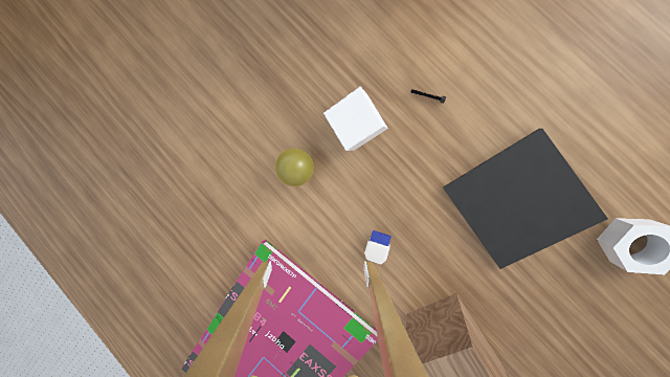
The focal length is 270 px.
The depth of the spot at pixel 242,109 is 304 mm.
From the tile at pixel 523,201 to the spot at pixel 563,222 it is 36 mm.
Taking depth into account, the block at pixel 354,120 and the book at pixel 293,325 are 248 mm apart.
The spot at pixel 221,257 appears at a camera distance of 346 mm.
